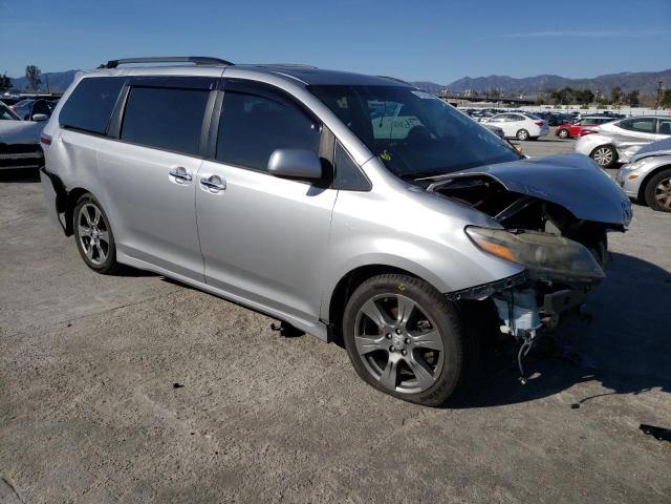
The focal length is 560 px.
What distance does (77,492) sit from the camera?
2.46 m

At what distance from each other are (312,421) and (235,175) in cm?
163

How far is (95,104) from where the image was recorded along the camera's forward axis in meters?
4.96

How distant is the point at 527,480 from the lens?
8.50 feet

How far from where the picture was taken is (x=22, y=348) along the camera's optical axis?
3787mm

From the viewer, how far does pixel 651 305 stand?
477 centimetres

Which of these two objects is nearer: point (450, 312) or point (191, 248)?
point (450, 312)

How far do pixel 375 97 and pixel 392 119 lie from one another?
0.69ft

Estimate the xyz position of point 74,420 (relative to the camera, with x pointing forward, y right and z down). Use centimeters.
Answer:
(299, -140, 90)

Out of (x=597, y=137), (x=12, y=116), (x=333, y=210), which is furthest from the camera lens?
(x=597, y=137)

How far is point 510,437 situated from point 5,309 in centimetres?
391

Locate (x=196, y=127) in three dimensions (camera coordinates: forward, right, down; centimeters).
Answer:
(398, -99, -89)

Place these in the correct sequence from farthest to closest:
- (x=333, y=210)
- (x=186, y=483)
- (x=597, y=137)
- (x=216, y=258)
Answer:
1. (x=597, y=137)
2. (x=216, y=258)
3. (x=333, y=210)
4. (x=186, y=483)

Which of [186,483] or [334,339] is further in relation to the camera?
[334,339]

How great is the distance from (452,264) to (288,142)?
134 cm

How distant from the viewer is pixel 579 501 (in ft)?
8.05

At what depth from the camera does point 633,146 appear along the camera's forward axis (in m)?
15.2

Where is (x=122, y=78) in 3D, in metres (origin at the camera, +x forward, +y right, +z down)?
(4.75, -1.82, -1.48)

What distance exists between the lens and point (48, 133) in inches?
209

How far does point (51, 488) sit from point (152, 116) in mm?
2848

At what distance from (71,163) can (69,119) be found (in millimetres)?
493

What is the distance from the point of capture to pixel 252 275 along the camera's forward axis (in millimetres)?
3707
